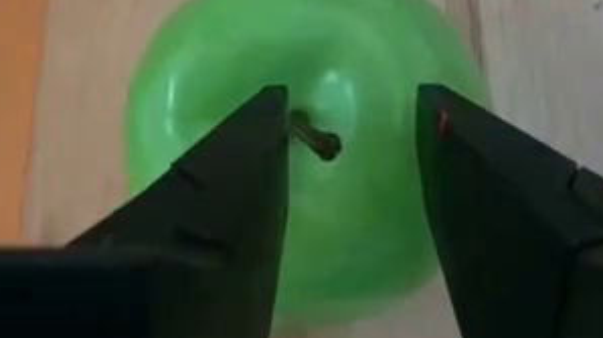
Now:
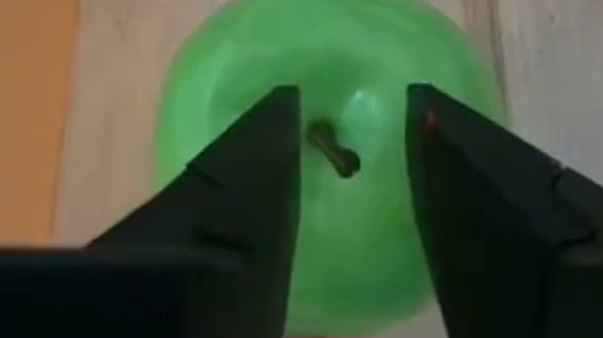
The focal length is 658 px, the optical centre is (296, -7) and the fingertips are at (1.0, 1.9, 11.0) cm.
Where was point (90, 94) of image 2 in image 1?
[62, 54]
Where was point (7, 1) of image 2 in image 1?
out of view
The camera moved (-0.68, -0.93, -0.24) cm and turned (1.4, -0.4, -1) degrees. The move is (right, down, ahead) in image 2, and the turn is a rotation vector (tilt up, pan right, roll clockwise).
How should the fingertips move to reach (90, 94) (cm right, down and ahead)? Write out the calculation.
Match in image 1: (62, 54)
Lens distortion: small
Without the rotation = (62, 54) rotated by (-1.4, 0.4, 1) degrees = (65, 66)
Shift in y = 66 - 94 = -28 px
Pixels from centre = 66 - (-7) = 73 px
Depth = (focal length · move down - pixels from centre · move ahead) / shift = (658 · (-0.93) - 73 · (-0.24)) / (-28) = (-611.94 - (-17.52)) / (-28) = -594.42 / (-28) = 21.2 cm
Right of the camera = (x - centre x) · depth / focal length = (90 - 296) · 21.2 / 658 = -6.6 cm
Down from the camera = (y - centre y) · depth / focal length = (94 - (-7)) · 21.2 / 658 = 3.3 cm
Offset = (right, down, depth) - fingertips = (-6.6, 3.3, 21.2) - (1.0, 1.9, 11.0) = (-7.6, 1.4, 10.2) cm
Between the fingers? no
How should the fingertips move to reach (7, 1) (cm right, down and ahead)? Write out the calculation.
Match in image 1: out of view, so can't triangulate
Estimated depth ≈ 16.1 cm
Right of the camera = (x - centre x) · depth / focal length = (7 - 296) · 16.1 / 658 = -7.1 cm
Down from the camera = (y - centre y) · depth / focal length = (1 - (-7)) · 16.1 / 658 = 0.2 cm
Offset = (right, down, depth) - fingertips = (-7.1, 0.2, 16.1) - (1.0, 1.9, 11.0) = (-8.1, -1.7, 5.1) cm
Between the fingers? no
